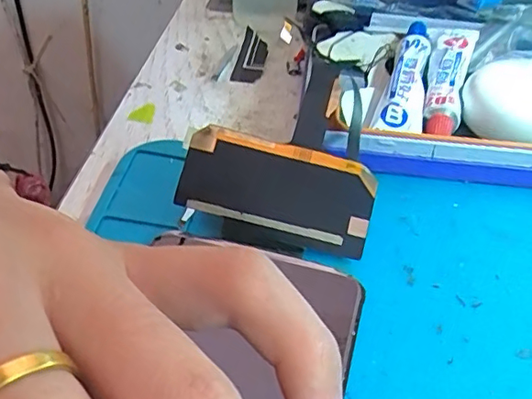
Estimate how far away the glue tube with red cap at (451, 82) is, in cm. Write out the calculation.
Opposite edges: (457, 29), (435, 135)
Physical span ≈ 4.8 cm
Span in the image = √((457 - 435)² + (135 - 29)²) = 108 px
Focal length ≈ 540 px
Depth = focal length × physical span / span in the image = 540 × 4.8 / 108 = 24.0 cm
